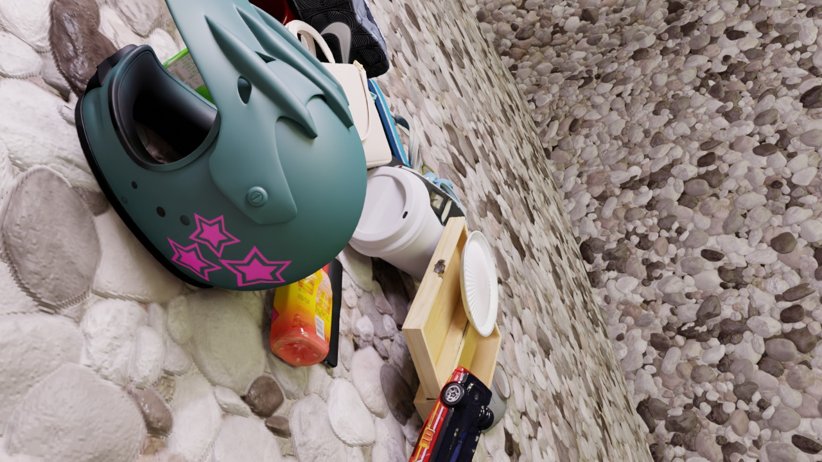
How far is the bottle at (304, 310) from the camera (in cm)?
63.5
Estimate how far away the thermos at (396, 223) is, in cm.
88.0
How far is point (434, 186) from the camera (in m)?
0.922
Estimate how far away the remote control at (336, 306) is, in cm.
69.7
